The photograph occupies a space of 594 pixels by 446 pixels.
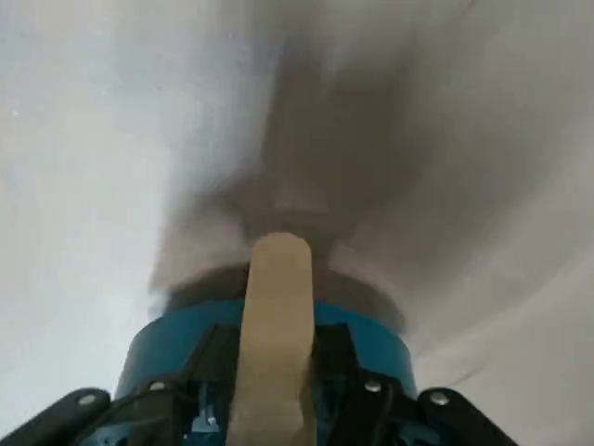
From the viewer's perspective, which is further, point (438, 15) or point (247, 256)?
point (247, 256)

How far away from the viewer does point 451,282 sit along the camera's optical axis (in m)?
0.262

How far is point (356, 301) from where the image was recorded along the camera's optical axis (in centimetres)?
27.8

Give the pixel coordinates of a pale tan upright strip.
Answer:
(277,308)

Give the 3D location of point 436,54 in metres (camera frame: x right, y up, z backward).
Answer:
(0.058, 0.073, -0.151)

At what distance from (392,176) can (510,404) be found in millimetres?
389

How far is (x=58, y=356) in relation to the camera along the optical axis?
13.43 inches

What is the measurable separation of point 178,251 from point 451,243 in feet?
0.587

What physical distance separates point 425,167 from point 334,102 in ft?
0.206

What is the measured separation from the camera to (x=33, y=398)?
16.10 inches

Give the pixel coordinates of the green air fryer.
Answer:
(372,340)

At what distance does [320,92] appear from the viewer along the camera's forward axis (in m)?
0.163

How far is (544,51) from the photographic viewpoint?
0.494ft

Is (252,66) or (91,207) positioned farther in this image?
(91,207)

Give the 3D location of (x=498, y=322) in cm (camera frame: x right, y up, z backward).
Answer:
(16.7, -8.1, -29.9)

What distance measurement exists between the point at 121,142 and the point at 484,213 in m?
0.207

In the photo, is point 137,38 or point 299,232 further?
point 299,232

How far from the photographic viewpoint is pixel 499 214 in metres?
0.215

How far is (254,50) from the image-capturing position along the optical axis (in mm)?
151
